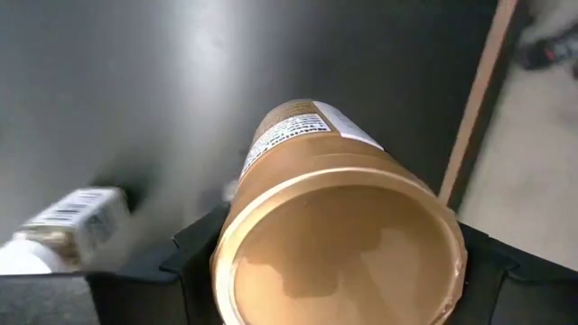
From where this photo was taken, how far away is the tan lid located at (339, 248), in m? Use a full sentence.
The tan lid located at (339, 248) has a depth from the camera of 0.075m.
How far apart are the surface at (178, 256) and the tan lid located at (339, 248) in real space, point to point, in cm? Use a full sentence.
The straight-line distance between the surface at (178, 256) and the tan lid located at (339, 248) is 3.9cm.
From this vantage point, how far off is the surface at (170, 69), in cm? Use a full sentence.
The distance from the camera to the surface at (170, 69) is 25.9cm.
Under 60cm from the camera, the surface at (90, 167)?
Yes
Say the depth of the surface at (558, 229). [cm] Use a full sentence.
In this image, the depth of the surface at (558, 229) is roughly 31.7cm.
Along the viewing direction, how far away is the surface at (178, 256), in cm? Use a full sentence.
The depth of the surface at (178, 256) is 6.4cm.
